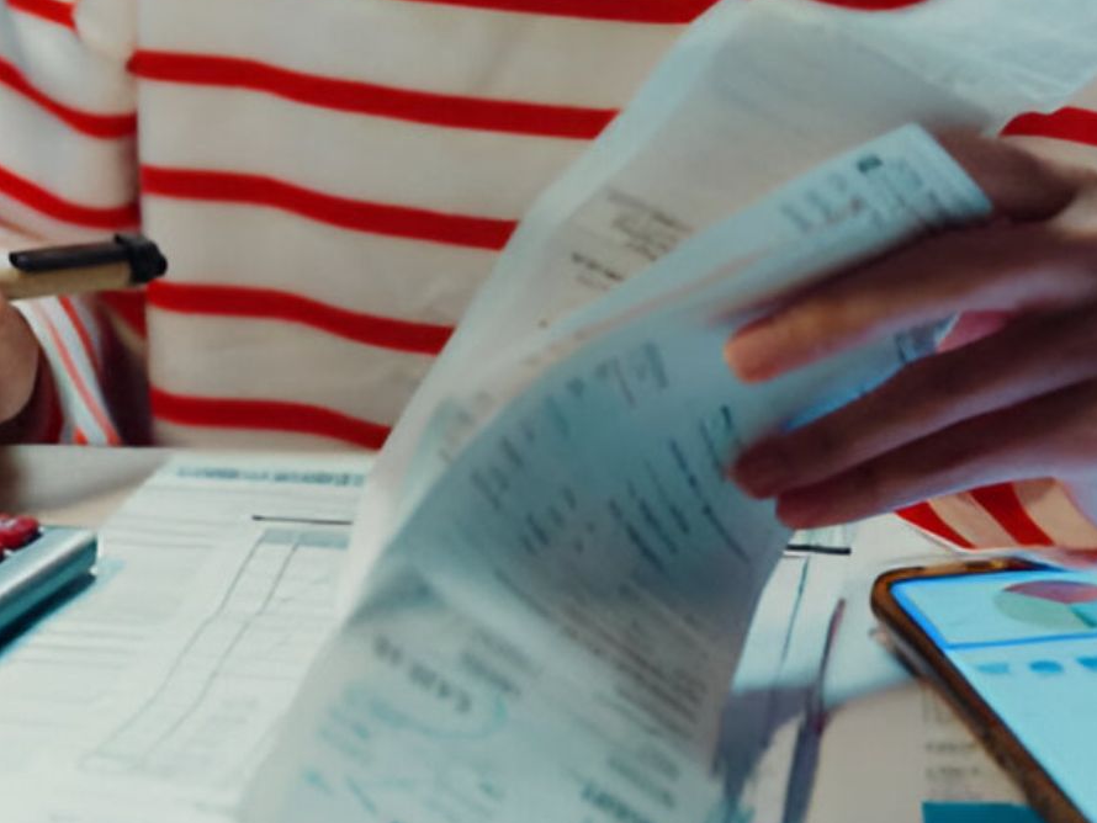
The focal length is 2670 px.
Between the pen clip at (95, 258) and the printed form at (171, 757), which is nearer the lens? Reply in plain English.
Looking at the printed form at (171, 757) and the pen clip at (95, 258), the camera sits closer to the printed form.
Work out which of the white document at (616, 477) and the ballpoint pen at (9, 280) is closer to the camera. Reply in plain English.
Looking at the white document at (616, 477) and the ballpoint pen at (9, 280), the camera sits closer to the white document.
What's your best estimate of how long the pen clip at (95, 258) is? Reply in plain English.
Judging from the image, the pen clip at (95, 258) is about 1.8 inches long.
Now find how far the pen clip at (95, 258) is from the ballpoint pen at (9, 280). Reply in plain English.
The real-world distance between the ballpoint pen at (9, 280) and the pen clip at (95, 258) is approximately 1.0 inches.
